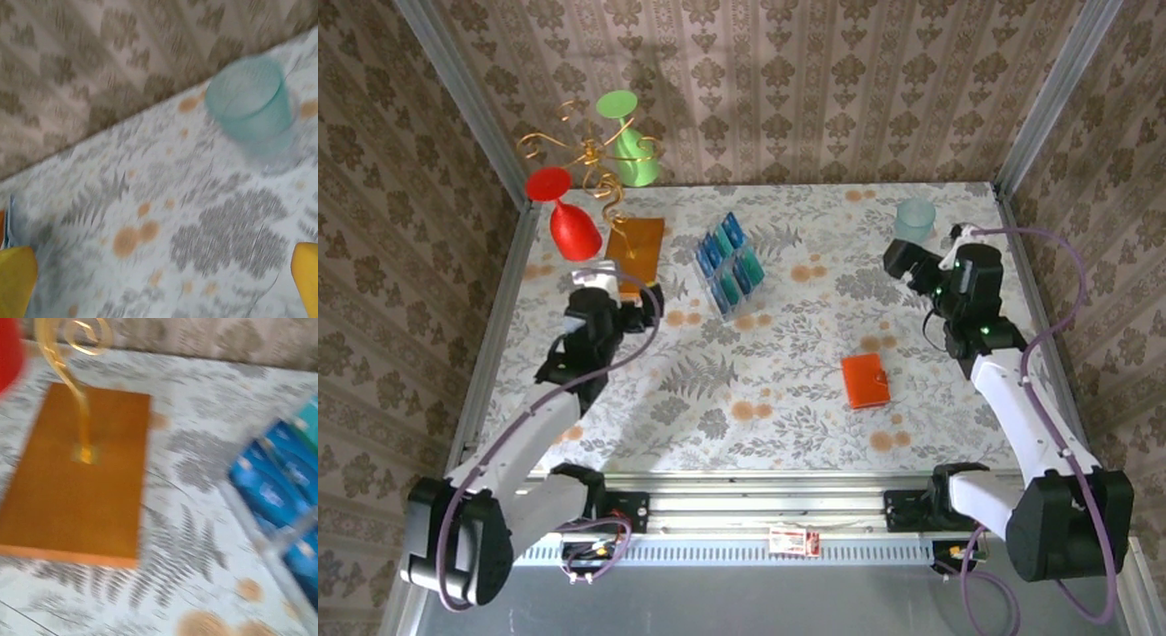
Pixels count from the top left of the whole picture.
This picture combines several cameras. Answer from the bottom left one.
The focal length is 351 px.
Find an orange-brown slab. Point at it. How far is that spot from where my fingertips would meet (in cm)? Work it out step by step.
Where the fingertips would meet: pixel (161, 603), depth ≈ 9.4 cm
Orange-brown slab: pixel (73, 484), depth ≈ 31.3 cm
Ahead = object depth - fingertip depth = 31.3 - 9.4 = 21.9 cm
Right of the fingertips ≈ -7.5 cm
Down from the fingertips ≈ -2.6 cm
Straight-line distance = √(ahead² + right² + down²) = √(21.9² + (-7.5)² + (-2.6)²) = 23.3 cm
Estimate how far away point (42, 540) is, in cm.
27.5
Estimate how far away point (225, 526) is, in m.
0.325
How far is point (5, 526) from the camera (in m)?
0.279
